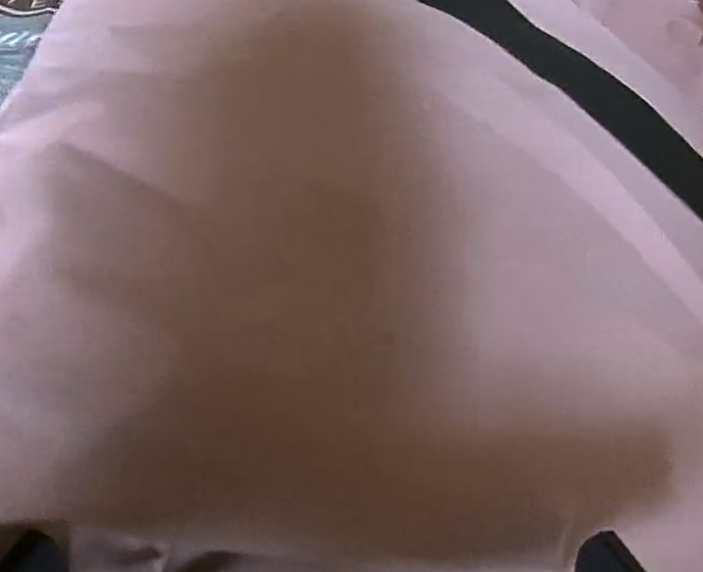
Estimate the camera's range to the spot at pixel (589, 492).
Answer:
Along the camera's viewing axis, the spot at pixel (589, 492) is 11.1 cm out.
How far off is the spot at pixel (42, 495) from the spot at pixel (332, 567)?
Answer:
Going straight from the spot at pixel (332, 567) to the spot at pixel (42, 495) covers 6.9 cm.
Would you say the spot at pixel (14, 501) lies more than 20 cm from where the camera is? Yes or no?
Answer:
No.
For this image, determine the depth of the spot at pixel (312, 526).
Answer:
Looking through the camera, the spot at pixel (312, 526) is about 10.4 cm away.
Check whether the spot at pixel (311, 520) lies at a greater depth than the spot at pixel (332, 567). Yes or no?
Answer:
No.
